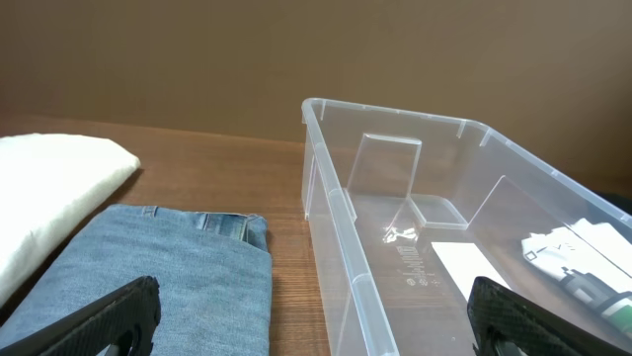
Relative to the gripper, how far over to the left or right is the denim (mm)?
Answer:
The left-right offset of the denim with respect to the end effector is 100 mm to the left.
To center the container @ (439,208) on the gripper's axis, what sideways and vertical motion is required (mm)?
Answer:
Aligning the claw with the container @ (439,208) in the gripper frame takes 189 mm to the right and 185 mm down.
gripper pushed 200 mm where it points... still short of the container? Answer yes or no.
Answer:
Yes.
